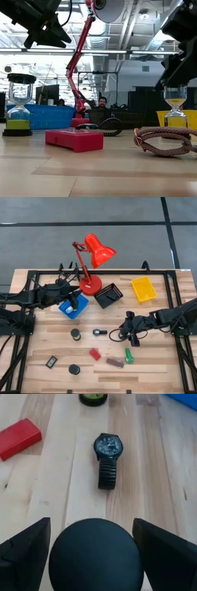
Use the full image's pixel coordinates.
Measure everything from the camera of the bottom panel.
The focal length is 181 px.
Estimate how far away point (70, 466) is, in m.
0.231
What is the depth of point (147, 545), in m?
0.088
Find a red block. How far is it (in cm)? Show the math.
Location: (14, 438)
Endpoints: (9, 426), (22, 450)
Apparent size = sqrt((22 - 9)**2 + (450 - 426)**2) = 27 px
True size ~ 3.7 cm
Distance from the camera = focal length * true size / apparent size = 181 * 3.7 / 27 = 24.8 cm
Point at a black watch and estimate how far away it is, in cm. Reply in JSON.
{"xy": [108, 459], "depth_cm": 21.3}
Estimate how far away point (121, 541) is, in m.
0.084
